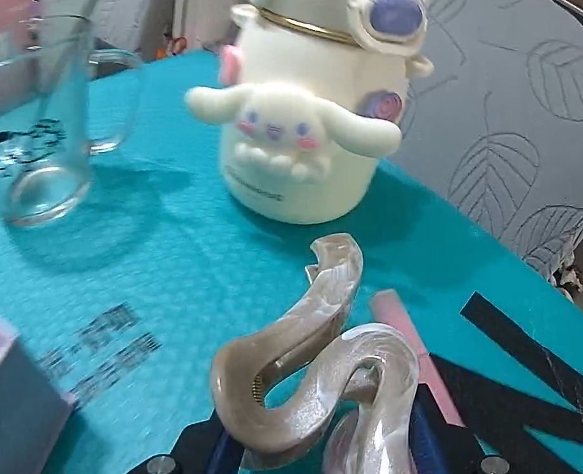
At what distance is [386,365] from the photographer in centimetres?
10.4

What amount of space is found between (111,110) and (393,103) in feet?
0.793

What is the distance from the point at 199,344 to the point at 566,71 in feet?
1.270

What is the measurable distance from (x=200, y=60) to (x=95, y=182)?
222 millimetres

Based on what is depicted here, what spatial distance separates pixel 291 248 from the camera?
225 millimetres

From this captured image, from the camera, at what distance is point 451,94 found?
1.167 ft

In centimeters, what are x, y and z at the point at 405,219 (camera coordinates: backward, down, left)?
(-26.1, -1.3, -7.8)

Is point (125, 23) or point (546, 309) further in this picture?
point (125, 23)

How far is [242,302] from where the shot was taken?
19.3 cm

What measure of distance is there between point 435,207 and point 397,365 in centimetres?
19.7

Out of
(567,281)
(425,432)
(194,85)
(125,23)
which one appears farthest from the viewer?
(567,281)

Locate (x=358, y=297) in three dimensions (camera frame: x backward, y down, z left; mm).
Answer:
(-208, 33, -36)

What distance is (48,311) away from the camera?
0.550 ft

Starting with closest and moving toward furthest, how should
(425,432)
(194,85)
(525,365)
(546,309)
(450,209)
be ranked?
(425,432) → (525,365) → (546,309) → (450,209) → (194,85)

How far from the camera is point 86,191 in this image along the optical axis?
0.226 m

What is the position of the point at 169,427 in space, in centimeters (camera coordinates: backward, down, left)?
(-14.2, 7.7, 5.2)

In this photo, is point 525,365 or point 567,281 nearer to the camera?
point 525,365

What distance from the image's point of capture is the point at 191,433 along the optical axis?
0.087 metres

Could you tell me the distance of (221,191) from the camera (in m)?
0.251

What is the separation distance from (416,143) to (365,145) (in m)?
0.246

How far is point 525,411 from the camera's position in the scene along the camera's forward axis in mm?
170

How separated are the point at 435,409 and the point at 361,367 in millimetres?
25
